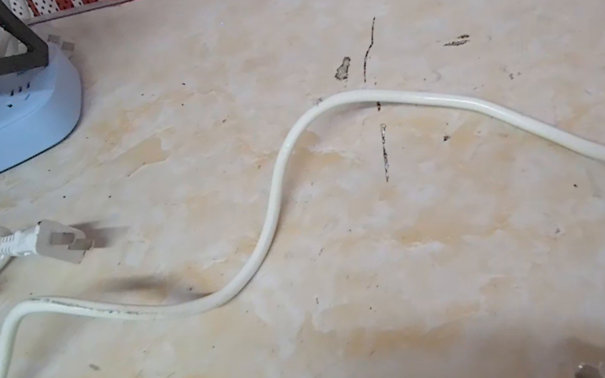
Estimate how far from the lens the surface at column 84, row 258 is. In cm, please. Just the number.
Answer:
30
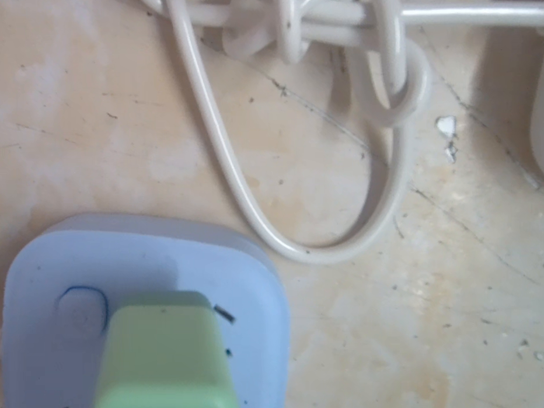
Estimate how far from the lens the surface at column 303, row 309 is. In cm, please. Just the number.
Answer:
16
